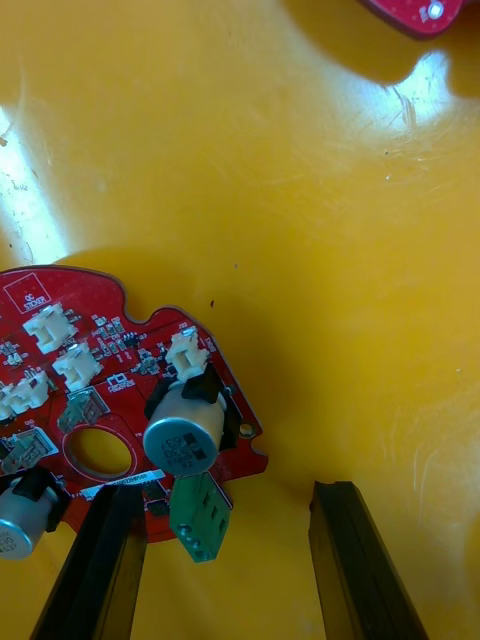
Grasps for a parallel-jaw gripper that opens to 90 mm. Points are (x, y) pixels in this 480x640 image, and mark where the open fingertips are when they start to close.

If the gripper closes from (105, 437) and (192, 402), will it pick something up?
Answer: No

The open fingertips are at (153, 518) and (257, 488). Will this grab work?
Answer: Yes

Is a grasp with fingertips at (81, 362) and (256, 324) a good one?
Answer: No

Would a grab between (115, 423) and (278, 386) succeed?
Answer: Yes

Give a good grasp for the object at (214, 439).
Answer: [[115, 419], [266, 373]]

